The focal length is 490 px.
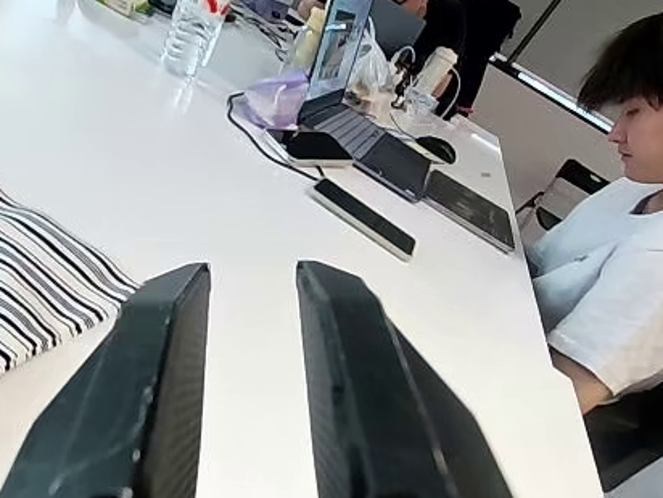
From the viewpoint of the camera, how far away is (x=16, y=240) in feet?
0.948

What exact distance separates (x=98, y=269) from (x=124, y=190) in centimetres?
11.1

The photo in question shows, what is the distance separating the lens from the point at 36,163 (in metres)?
0.363

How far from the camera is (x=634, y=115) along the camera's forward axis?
0.754 m

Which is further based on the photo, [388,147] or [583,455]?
[388,147]

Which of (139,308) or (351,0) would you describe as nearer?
(139,308)

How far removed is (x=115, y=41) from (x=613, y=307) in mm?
754

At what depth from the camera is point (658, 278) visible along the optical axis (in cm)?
66.6

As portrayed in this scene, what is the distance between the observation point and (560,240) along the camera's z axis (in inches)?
34.95

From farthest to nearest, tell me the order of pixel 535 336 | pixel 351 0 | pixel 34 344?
pixel 351 0 > pixel 535 336 > pixel 34 344

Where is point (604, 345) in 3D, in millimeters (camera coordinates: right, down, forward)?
(334, 120, 664)

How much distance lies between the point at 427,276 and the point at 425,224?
5.91 inches

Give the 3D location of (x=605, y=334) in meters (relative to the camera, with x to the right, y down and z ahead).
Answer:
(0.337, 0.106, 0.668)

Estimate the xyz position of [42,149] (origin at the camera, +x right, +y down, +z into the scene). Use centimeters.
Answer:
(-24.2, -8.4, 38.1)

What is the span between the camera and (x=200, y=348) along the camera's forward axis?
8.7 centimetres

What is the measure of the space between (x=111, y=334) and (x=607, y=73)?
2.813 ft

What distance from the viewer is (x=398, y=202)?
2.420 feet

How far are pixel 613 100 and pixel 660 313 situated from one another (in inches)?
12.23

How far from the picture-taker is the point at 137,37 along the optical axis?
70.8 centimetres

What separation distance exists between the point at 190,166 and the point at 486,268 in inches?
17.21

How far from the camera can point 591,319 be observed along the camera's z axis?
68.6 cm

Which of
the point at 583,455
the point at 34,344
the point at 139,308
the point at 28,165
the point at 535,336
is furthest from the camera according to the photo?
the point at 535,336

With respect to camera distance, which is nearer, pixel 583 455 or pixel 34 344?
pixel 34 344
